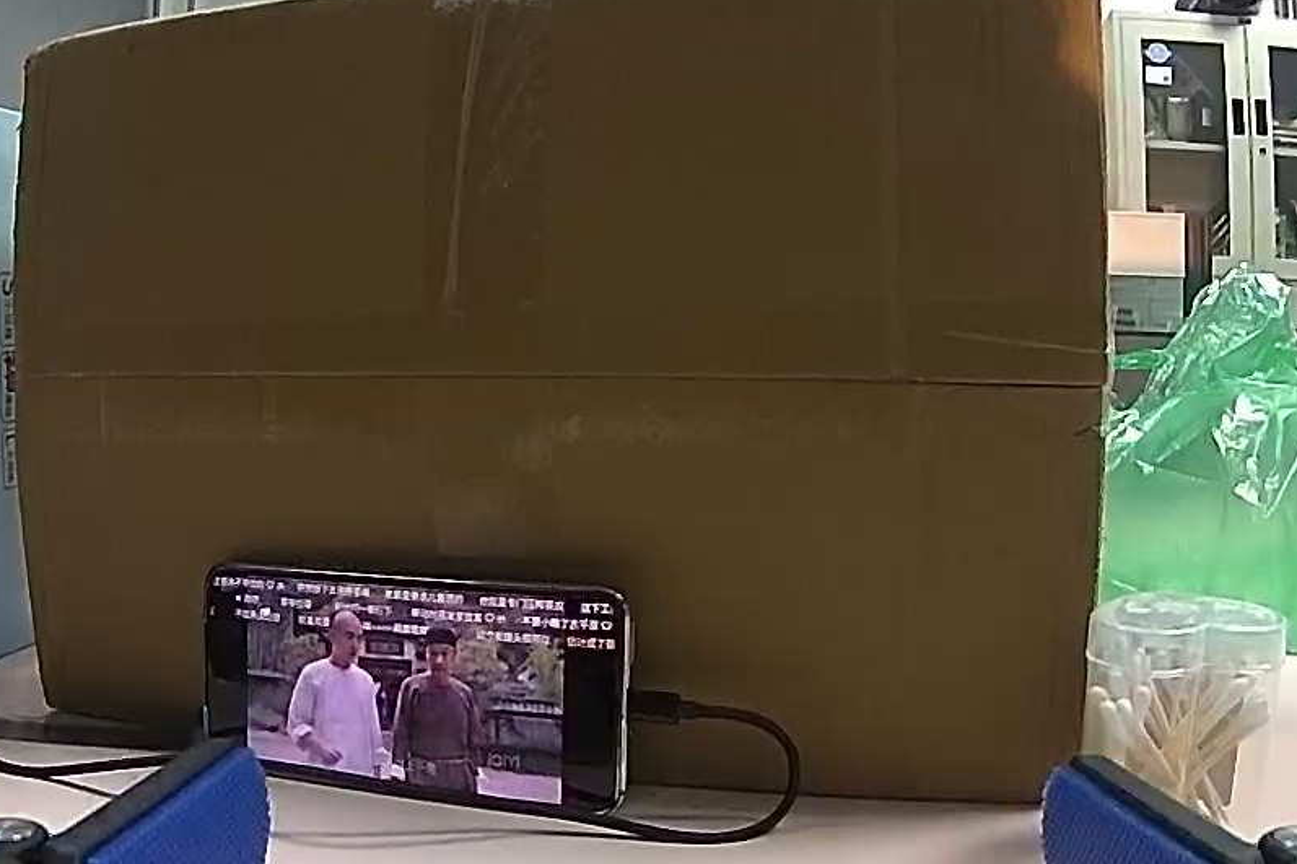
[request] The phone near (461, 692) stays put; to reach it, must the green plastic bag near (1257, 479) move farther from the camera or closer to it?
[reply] Closer.
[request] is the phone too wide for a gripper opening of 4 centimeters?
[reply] Yes.
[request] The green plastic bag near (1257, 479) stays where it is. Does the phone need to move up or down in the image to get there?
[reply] Up.
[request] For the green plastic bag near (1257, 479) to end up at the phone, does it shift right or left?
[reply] Left.
